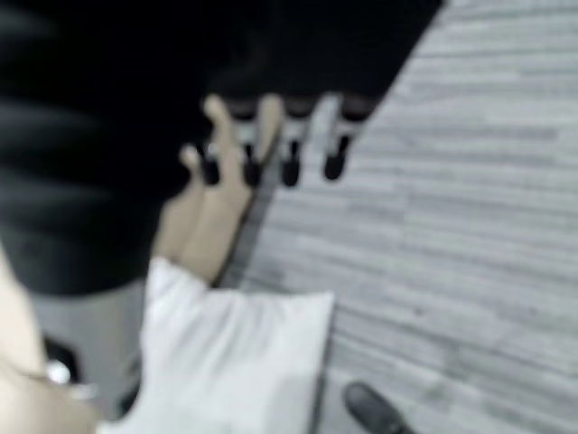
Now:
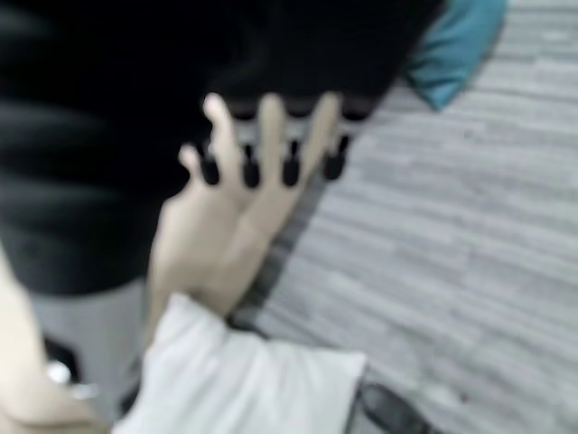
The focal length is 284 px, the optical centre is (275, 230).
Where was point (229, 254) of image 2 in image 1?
[201, 224]
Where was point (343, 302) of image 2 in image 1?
[311, 257]
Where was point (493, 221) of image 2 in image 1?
[425, 165]
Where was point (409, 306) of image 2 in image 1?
[365, 248]
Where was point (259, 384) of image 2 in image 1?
[239, 323]
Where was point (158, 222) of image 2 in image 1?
on the gripper
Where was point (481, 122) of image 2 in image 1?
[407, 85]
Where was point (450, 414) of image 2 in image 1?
[408, 329]
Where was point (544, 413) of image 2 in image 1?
[486, 313]
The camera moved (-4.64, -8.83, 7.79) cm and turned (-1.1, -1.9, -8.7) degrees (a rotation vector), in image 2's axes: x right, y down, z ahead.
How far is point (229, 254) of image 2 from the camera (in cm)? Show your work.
Same point in image 1: (201, 224)
Lens distortion: small
With the camera's turn undone = (201, 224) rotated by (1.1, 1.9, 8.7) degrees = (213, 208)
Shift in y = 208 - 254 = -46 px
Pixels from centre = 208 - 230 = -22 px
Depth = (focal length * move down - pixels from centre * move ahead) / shift = (284 * (-8.83) - (-22) * 7.79) / (-46) = (-2507.72 - (-171.38)) / (-46) = -2336.34 / (-46) = 50.8 cm
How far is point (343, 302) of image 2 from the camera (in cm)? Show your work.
Same point in image 1: (311, 257)
Lens distortion: small
With the camera's turn undone = (311, 257) rotated by (1.1, 1.9, 8.7) degrees = (316, 257)
Shift in y = 257 - 302 = -45 px
Pixels from centre = 257 - 230 = 27 px
Depth = (focal length * move down - pixels from centre * move ahead) / shift = (284 * (-8.83) - 27 * 7.79) / (-45) = (-2507.72 - 210.33) / (-45) = -2718.05 / (-45) = 60.4 cm
